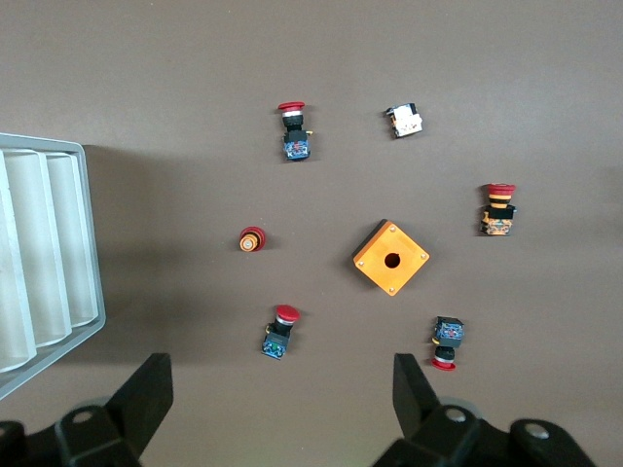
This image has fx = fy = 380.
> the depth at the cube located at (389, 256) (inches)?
around 20.8 inches
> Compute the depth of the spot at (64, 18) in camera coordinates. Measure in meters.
around 0.530 meters
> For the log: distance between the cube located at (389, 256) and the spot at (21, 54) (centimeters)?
around 60.0 centimeters
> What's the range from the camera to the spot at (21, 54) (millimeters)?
around 539 millimeters
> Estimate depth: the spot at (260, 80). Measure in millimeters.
around 542 millimeters
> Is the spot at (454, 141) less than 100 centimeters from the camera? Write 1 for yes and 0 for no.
1
